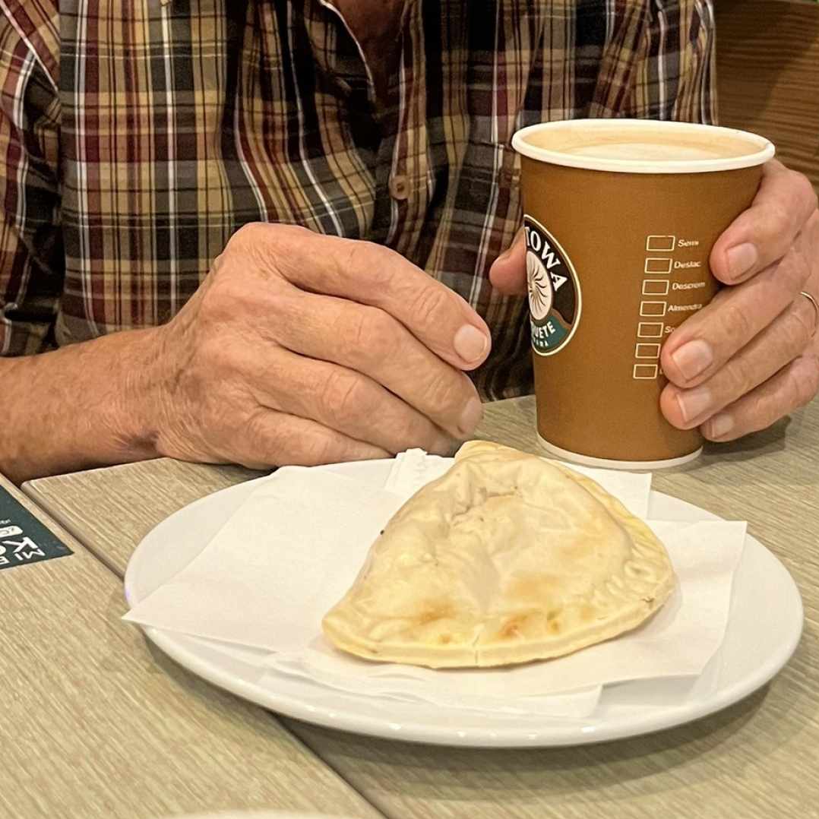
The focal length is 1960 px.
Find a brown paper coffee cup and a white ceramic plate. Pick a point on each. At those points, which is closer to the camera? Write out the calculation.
Brown paper coffee cup: pixel (624, 270), depth ≈ 71.4 cm
White ceramic plate: pixel (466, 728), depth ≈ 53.1 cm
Depths: 53.1 < 71.4
Closer to the camera: white ceramic plate
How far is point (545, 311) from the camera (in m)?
0.74
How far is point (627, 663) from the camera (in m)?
0.56
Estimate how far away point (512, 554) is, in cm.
59.5
